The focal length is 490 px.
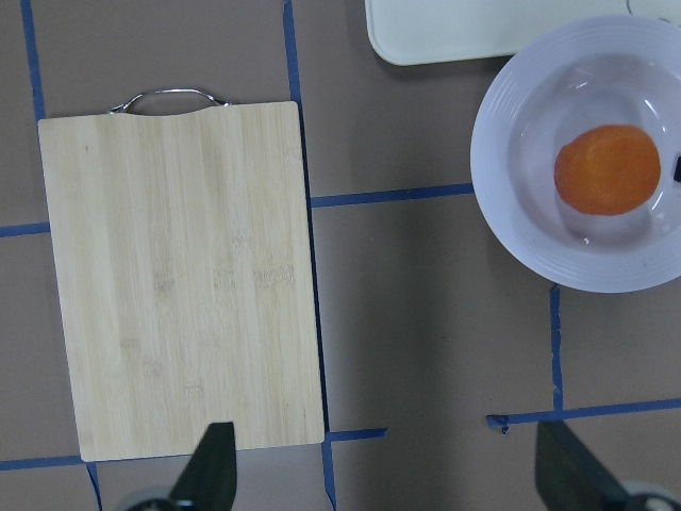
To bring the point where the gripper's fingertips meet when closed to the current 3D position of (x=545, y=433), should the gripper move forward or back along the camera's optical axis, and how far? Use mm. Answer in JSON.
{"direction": "back", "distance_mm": 20}

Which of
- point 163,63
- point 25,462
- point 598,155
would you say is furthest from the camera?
point 25,462

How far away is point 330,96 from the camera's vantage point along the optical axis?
18.43 inches

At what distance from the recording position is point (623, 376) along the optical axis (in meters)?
0.501

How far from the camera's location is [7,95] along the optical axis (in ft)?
1.509

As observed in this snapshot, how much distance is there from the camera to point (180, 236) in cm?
46.8

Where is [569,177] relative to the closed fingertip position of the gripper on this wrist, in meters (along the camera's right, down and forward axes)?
(0.175, -0.124, 0.249)

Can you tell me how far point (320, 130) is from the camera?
0.471m

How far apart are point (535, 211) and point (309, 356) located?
24.9cm

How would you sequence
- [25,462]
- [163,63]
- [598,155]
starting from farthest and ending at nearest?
[25,462], [163,63], [598,155]

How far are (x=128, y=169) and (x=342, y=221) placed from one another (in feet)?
0.677

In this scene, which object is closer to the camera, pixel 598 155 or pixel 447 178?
pixel 598 155

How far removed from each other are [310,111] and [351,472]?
1.192 feet

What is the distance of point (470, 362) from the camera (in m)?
0.496

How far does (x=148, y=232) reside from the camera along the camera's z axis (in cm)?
46.7

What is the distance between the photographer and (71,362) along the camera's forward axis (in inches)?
18.82

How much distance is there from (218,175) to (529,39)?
0.319 m

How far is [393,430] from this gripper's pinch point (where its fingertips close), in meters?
0.365

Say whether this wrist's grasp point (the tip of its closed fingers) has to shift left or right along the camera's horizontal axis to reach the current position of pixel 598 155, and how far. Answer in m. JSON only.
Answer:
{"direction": "right", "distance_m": 0.190}

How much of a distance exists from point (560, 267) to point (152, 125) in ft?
1.275

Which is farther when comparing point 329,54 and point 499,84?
point 329,54

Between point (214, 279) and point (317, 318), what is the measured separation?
10.7cm

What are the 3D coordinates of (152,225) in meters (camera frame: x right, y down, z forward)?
(-0.180, -0.031, 0.466)

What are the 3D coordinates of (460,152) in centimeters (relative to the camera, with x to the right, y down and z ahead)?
(11.3, -10.1, 47.7)

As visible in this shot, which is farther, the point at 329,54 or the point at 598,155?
the point at 329,54

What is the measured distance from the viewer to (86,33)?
45.7cm

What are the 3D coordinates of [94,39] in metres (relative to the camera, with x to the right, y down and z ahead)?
(-0.232, -0.202, 0.457)
